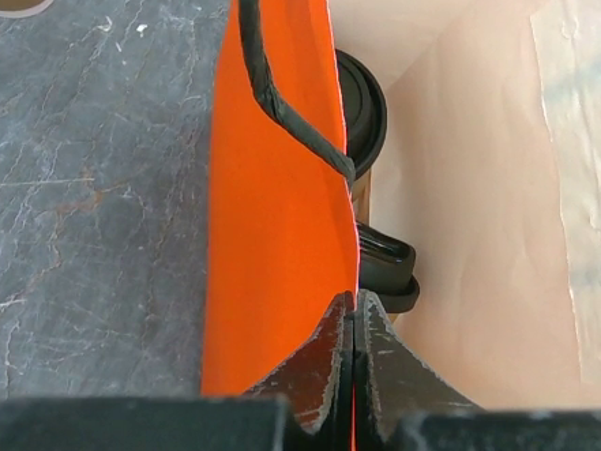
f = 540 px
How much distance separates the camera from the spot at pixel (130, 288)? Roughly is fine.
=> It's roughly 0.37 metres from the lens.
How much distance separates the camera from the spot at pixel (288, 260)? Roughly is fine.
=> It's roughly 0.19 metres from the lens.
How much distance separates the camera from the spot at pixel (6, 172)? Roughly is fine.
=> It's roughly 0.37 metres from the lens.
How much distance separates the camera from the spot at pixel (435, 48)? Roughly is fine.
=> It's roughly 0.32 metres from the lens.
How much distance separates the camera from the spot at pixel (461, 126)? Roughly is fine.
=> It's roughly 0.29 metres from the lens.
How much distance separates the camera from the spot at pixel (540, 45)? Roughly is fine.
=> It's roughly 0.24 metres from the lens.
